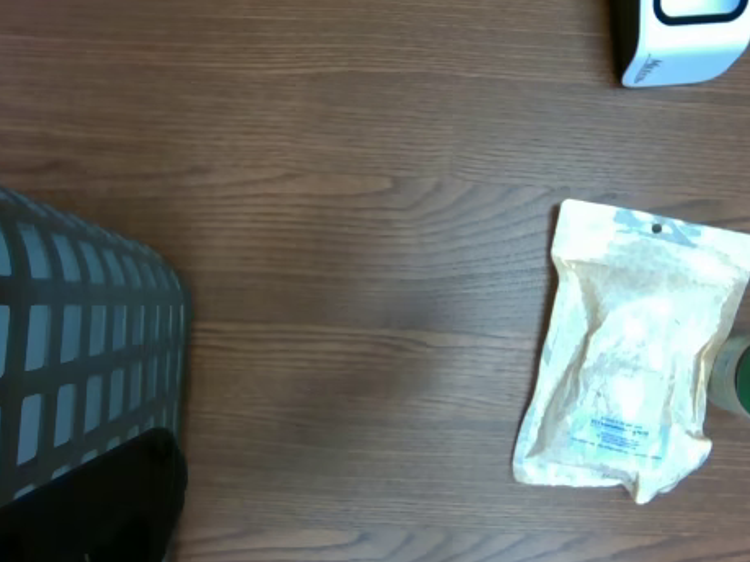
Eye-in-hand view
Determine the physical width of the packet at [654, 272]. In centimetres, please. around 13 cm
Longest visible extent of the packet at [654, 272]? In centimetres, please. around 22 cm
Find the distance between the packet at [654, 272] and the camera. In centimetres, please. around 42 cm
